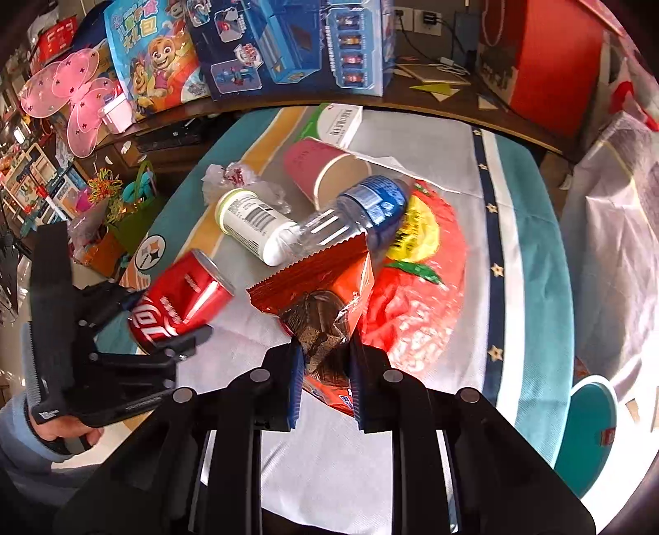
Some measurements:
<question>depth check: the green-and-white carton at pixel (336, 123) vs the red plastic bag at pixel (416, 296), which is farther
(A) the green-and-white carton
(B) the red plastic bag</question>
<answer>A</answer>
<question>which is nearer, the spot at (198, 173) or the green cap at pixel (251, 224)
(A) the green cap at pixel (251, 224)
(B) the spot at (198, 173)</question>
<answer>A</answer>
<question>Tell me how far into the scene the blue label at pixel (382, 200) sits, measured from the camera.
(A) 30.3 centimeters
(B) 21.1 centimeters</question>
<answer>B</answer>
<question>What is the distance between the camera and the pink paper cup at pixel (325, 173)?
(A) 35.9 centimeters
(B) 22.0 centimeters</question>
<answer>B</answer>
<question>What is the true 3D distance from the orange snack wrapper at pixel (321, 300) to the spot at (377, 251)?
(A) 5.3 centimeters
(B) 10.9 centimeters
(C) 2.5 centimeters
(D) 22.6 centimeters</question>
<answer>B</answer>
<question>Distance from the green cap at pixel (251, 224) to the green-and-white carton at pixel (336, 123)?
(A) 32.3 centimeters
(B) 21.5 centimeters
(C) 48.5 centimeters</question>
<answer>B</answer>
